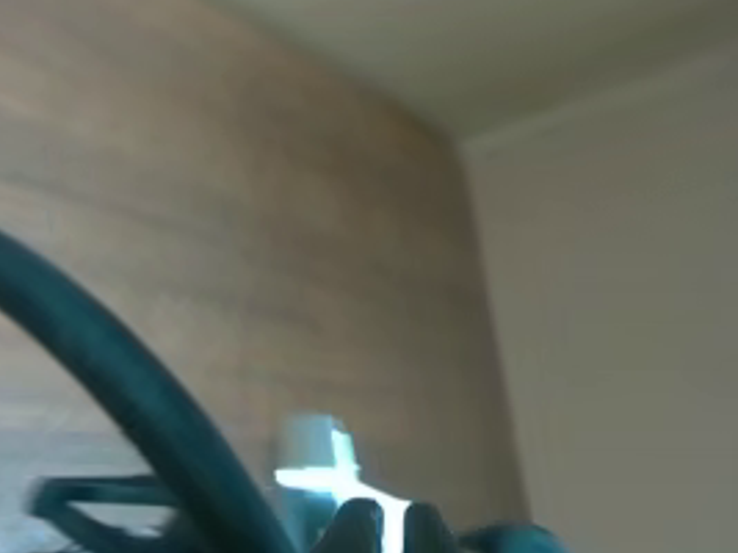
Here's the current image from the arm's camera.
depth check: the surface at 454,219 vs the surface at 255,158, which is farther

the surface at 454,219

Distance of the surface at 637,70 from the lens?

1.024 meters

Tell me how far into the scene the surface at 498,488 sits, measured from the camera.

0.978 meters

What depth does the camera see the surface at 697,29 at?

0.960 meters

